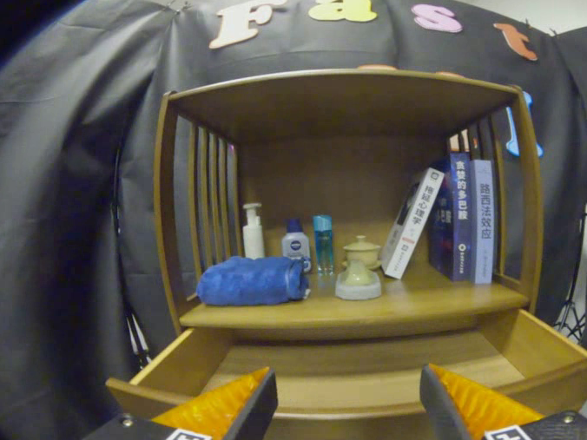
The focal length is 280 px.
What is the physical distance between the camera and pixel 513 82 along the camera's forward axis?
0.658 m

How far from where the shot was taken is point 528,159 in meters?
0.308

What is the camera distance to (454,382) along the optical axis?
3.73 inches

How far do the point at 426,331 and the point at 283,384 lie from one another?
0.973 feet

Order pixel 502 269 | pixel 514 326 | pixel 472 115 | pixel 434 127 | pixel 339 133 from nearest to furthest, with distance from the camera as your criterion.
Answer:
pixel 514 326 → pixel 502 269 → pixel 472 115 → pixel 434 127 → pixel 339 133

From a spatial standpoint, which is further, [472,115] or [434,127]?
[434,127]

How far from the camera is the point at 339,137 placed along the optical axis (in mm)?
688

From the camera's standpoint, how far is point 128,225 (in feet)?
2.319

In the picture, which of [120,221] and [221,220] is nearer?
[221,220]

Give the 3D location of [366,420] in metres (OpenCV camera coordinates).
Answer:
(0.050, 0.180, 0.165)

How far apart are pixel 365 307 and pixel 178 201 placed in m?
0.617

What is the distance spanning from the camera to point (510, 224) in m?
0.673

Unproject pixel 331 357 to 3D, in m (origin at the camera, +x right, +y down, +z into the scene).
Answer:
(0.056, 0.264, 0.425)

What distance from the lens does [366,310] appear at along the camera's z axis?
0.359 meters

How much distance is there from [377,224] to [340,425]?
22.20 inches

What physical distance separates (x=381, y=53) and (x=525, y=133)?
0.609 m

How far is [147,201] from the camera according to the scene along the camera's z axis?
725 millimetres

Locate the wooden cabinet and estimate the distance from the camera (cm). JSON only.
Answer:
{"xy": [346, 201], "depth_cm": 68.6}
